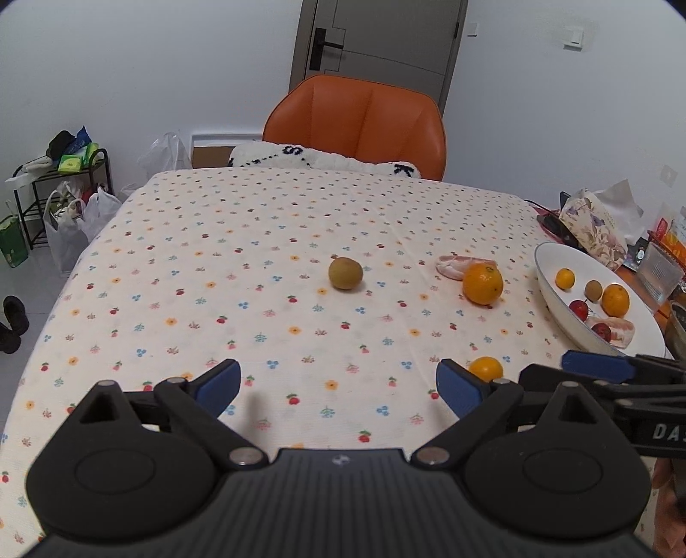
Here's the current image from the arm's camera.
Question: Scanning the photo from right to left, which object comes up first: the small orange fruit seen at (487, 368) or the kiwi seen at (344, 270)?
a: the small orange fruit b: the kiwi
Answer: a

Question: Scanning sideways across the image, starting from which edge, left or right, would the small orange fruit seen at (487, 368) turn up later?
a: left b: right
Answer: a

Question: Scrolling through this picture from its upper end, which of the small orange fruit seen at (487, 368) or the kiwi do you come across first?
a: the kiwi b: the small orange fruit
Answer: a

